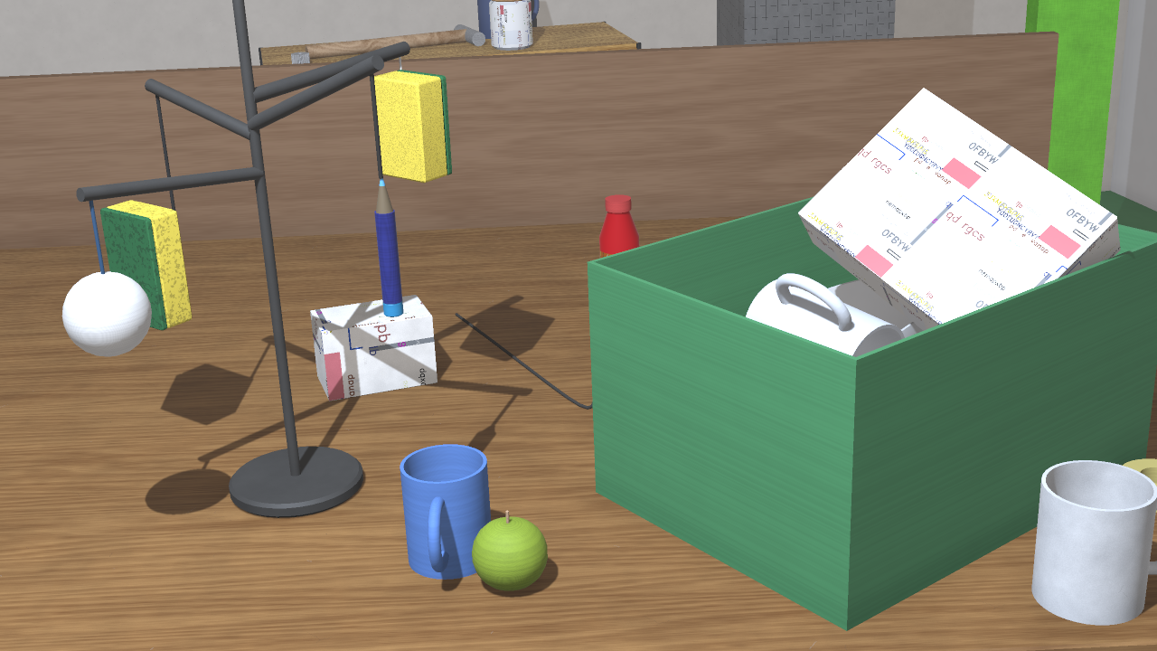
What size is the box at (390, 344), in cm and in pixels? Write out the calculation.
True size ≈ 12.5 cm
Endpoints: (315, 356), (433, 338)
Size in pixels = √((433 - 315)² + (356 - 338)²) = 119 px
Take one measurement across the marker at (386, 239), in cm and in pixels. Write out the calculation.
True size ≈ 11.3 cm
Endpoints: (381, 179), (394, 317)
Size in pixels = √((394 - 381)² + (317 - 179)²) = 139 px
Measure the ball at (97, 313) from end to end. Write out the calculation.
True size ≈ 6.5 cm
Endpoints: (62, 313), (151, 313)
Size in pixels = 151 - 62 = 89 px
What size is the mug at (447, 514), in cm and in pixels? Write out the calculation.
True size ≈ 11.2 cm
Endpoints: (441, 444), (453, 578)
Size in pixels = √((453 - 441)² + (578 - 444)²) = 135 px
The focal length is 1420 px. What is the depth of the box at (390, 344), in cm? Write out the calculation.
Depth = focal length · true size / size in pixels = 1420 · 12.5 / 119 = 149.2 cm
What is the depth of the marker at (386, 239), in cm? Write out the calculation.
Depth = focal length · true size / size in pixels = 1420 · 11.3 / 139 = 115.4 cm
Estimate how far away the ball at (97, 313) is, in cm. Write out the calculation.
Depth = focal length · true size / size in pixels = 1420 · 6.5 / 89 = 103.7 cm
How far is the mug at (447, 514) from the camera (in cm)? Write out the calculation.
Depth = focal length · true size / size in pixels = 1420 · 11.2 / 135 = 117.8 cm
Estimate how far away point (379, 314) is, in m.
1.518
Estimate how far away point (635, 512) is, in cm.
124.7
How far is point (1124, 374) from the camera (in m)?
1.226
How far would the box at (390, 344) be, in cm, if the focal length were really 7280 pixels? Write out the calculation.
Depth = focal length · true size / size in pixels = 7280 · 12.5 / 119 = 764.7 cm
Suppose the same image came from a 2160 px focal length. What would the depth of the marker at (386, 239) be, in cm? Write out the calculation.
Depth = focal length · true size / size in pixels = 2160 · 11.3 / 139 = 175.6 cm
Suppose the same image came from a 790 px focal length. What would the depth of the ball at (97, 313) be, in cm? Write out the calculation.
Depth = focal length · true size / size in pixels = 790 · 6.5 / 89 = 57.7 cm
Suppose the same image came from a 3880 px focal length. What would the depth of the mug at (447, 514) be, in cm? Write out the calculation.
Depth = focal length · true size / size in pixels = 3880 · 11.2 / 135 = 321.9 cm
